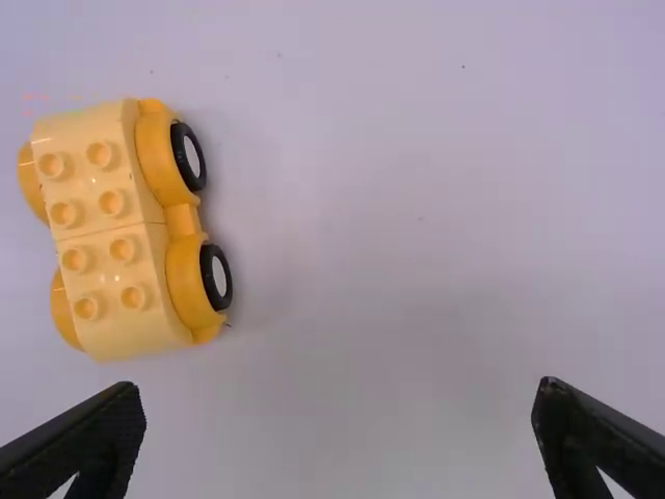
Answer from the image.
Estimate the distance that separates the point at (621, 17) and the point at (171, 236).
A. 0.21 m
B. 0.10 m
A.

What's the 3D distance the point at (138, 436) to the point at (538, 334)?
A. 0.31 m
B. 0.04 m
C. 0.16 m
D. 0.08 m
C.

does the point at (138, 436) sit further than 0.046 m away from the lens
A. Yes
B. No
A.

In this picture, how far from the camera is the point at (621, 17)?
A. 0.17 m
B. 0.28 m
A.

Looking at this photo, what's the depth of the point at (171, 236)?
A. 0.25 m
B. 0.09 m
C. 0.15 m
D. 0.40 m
C.

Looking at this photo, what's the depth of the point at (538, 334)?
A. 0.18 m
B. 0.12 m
A.

